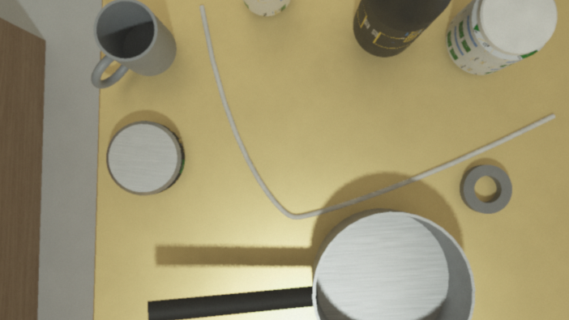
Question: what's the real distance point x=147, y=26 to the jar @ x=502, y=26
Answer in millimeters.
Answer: 401

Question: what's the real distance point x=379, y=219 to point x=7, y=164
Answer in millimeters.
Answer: 817

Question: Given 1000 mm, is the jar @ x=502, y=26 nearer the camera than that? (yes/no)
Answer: yes

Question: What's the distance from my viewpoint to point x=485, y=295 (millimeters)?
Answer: 759

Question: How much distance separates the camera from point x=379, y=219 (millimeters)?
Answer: 757

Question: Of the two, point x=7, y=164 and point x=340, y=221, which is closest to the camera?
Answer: point x=340, y=221

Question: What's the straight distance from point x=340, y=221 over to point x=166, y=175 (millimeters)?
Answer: 210

